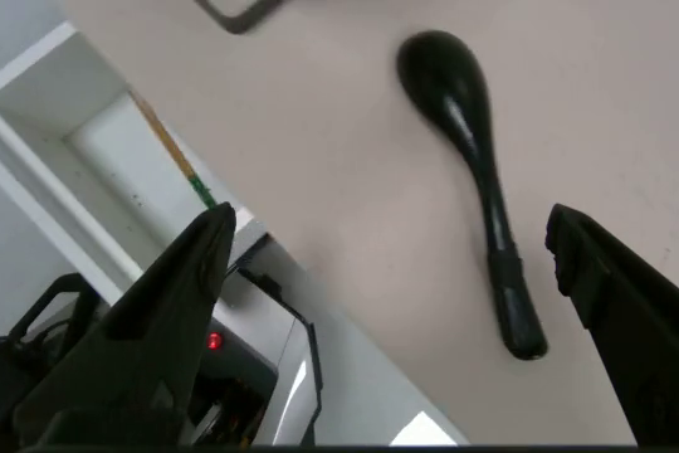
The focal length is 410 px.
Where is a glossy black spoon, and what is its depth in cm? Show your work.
Position in the image: (480, 189)
Opposite edges: (423, 32), (548, 347)
Span in the image = sqrt((548 - 423)^2 + (347 - 32)^2) = 339 px
Real span ≈ 16.1 cm
Distance = focal length * real span / span in the image = 410 * 16.1 / 339 = 19.5 cm
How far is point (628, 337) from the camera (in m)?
0.087
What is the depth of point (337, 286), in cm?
19.7
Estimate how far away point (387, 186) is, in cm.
20.3
